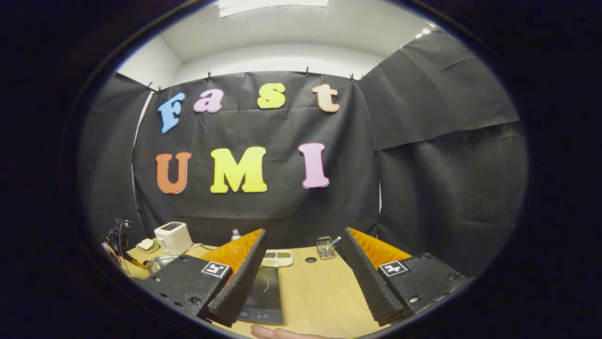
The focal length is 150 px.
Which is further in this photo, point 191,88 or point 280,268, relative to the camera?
point 191,88

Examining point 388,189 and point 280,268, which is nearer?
point 280,268

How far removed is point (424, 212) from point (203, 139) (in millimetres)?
1380

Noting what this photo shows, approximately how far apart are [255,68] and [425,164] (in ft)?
4.791

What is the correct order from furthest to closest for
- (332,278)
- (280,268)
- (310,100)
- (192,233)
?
(310,100) > (192,233) > (280,268) > (332,278)

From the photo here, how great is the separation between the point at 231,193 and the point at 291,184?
377mm

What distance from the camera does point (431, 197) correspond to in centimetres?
52.8

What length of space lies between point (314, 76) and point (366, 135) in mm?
736

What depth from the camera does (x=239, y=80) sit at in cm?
89.9

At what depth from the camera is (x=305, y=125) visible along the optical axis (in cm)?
94.0

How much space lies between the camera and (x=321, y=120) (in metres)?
0.967

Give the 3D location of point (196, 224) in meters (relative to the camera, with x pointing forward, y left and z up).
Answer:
(0.758, 0.693, -0.380)

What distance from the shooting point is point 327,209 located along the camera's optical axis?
0.896m

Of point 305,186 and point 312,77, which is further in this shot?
point 312,77

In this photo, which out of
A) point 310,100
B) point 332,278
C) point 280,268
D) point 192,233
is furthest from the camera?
point 310,100

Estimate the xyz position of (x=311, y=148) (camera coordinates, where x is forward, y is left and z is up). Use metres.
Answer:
(0.918, -0.053, 0.172)

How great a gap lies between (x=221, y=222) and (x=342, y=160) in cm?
89.7

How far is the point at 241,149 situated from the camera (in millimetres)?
880

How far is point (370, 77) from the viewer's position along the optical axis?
87.2 centimetres

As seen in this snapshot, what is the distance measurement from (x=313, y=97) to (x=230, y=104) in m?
0.607

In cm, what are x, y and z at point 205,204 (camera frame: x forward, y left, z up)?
(79.3, 61.3, -22.1)

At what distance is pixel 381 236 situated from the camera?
0.835 metres

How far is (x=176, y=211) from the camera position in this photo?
0.710m
